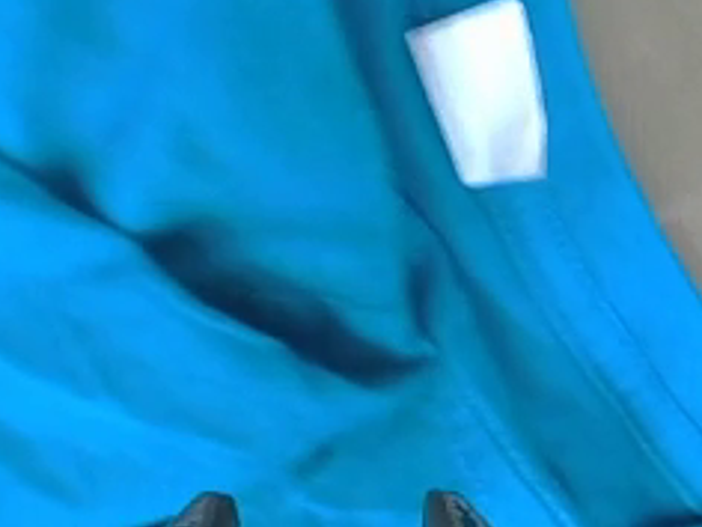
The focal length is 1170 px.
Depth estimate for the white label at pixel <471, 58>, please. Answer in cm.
17.5
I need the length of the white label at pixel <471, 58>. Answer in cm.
2.6
